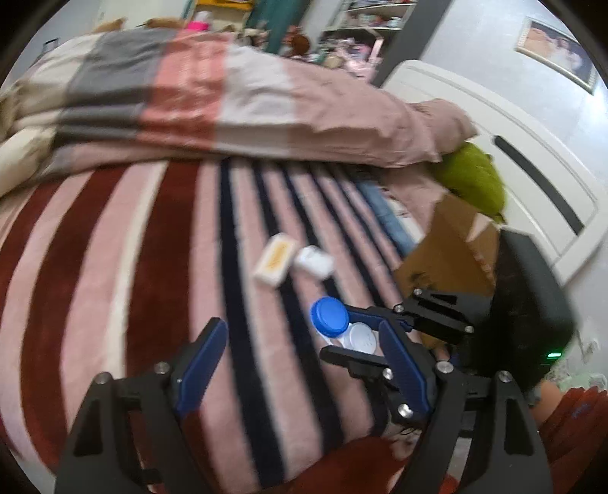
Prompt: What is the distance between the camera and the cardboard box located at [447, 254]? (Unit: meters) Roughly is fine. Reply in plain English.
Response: The camera sees the cardboard box located at [447, 254] at a depth of 0.28 metres.

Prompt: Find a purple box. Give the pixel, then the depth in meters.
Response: I'd need a view that shows the purple box, and this one doesn't.

